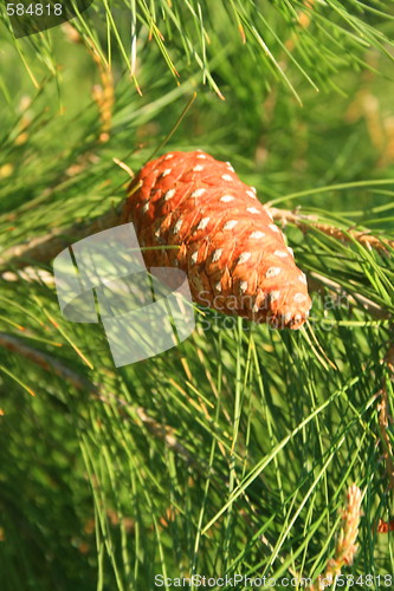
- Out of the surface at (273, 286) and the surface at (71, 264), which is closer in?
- The surface at (273, 286), I think.
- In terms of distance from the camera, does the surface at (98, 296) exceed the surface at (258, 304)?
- yes
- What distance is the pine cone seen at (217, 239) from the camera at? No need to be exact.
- Close to 439 millimetres.
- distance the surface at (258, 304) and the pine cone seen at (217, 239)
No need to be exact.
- That's roughly 34 millimetres.
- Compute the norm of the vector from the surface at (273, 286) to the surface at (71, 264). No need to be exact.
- Close to 117 millimetres.
